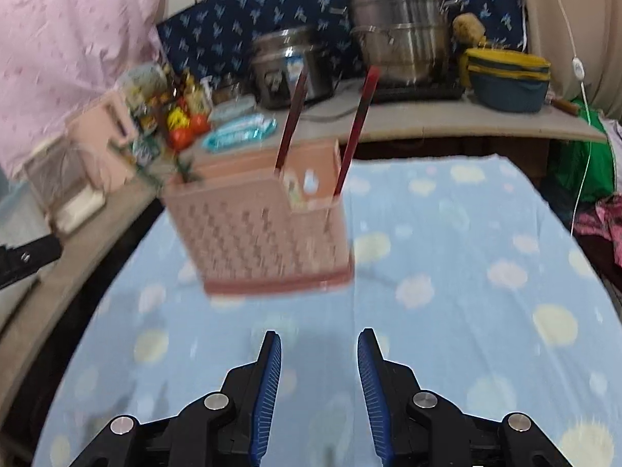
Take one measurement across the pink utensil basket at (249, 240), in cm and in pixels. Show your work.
Real size ≈ 16.2 cm
Opposite edges: (246, 152), (265, 294)
Size in pixels = √((265 - 246)² + (294 - 152)²) = 143 px
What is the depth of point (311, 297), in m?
0.350
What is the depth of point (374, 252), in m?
0.386
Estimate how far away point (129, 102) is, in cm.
95.9
